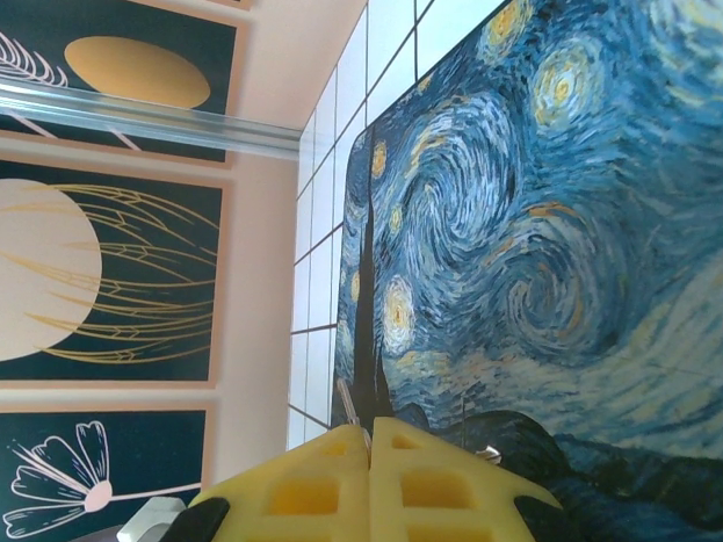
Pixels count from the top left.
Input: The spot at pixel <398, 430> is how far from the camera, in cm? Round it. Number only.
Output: 8
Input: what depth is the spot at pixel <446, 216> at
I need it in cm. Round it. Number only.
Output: 12
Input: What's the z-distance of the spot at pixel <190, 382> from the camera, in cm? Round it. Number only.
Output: 68
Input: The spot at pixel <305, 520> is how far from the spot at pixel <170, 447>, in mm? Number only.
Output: 694
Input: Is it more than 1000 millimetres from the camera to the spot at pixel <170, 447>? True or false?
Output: False
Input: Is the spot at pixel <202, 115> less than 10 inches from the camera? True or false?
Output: False
